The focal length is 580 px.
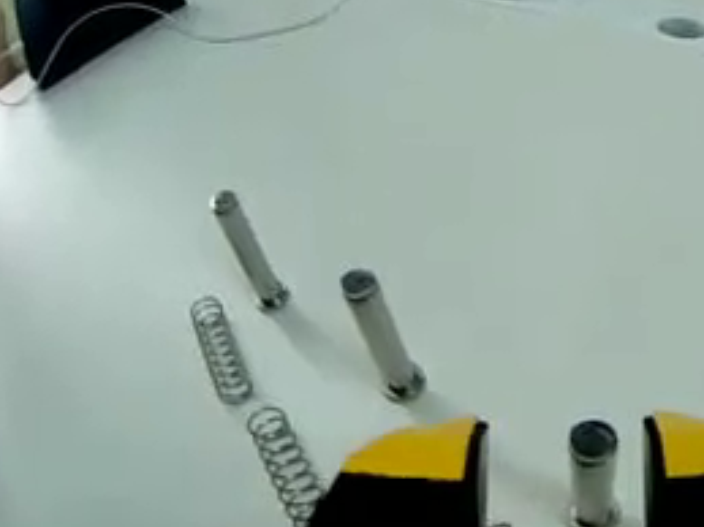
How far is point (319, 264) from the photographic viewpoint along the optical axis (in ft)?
0.893

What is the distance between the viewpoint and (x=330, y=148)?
342mm

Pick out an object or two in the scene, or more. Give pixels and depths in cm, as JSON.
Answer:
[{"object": "short upright steel pin", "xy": [591, 474], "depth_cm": 12.1}]

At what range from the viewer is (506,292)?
23.0cm

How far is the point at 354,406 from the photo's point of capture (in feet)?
0.700

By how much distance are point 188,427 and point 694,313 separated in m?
0.207

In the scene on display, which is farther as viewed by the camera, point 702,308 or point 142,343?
point 142,343

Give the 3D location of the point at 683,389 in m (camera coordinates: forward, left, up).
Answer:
(0.173, -0.111, -0.049)

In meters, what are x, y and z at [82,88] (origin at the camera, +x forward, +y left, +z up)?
(0.556, 0.306, 0.162)

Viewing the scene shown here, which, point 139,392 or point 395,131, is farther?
point 395,131

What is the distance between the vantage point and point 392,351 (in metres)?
0.193

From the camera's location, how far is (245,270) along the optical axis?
24.7 cm

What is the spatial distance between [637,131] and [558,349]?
15.2 cm

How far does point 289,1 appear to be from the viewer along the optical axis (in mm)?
581

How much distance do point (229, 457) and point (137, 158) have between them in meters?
0.261

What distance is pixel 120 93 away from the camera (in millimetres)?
507

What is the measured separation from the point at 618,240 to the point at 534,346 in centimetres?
6.7

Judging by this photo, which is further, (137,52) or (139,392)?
(137,52)
